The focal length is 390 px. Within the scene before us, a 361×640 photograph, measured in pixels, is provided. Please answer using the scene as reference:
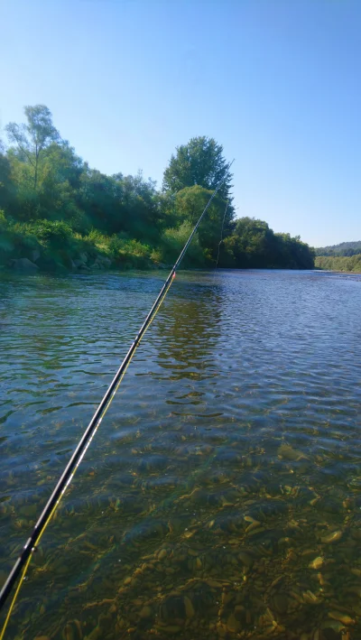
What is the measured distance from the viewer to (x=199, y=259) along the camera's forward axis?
254ft

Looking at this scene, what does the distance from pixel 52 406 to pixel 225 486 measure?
12.5 feet

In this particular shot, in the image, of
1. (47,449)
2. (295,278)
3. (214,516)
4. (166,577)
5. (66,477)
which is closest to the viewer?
(66,477)

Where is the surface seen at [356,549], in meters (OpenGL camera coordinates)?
(1.94, -2.53, -4.31)

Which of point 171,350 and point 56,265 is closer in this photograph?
point 171,350

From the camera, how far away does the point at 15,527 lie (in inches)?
172

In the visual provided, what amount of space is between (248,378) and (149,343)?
13.9ft

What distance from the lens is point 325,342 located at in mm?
14266

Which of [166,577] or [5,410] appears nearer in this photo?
[166,577]

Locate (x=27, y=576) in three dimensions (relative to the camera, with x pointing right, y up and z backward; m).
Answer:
(-1.48, -2.48, -3.79)

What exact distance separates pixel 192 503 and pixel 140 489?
714 millimetres

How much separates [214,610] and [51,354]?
27.7 feet

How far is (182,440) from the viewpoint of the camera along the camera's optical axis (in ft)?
21.3

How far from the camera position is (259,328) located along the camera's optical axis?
16.8 metres

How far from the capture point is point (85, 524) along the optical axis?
177 inches

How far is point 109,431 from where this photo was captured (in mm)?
6691

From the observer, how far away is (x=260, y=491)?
524 centimetres

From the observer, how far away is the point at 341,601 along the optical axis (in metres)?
3.67

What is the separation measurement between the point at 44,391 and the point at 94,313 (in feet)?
31.9

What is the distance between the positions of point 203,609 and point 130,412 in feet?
13.8

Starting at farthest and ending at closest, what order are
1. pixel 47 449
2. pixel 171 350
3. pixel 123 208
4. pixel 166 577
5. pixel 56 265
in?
pixel 123 208, pixel 56 265, pixel 171 350, pixel 47 449, pixel 166 577

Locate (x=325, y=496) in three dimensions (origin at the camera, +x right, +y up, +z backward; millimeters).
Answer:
(1932, -2347, -5215)

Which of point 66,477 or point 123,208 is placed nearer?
point 66,477
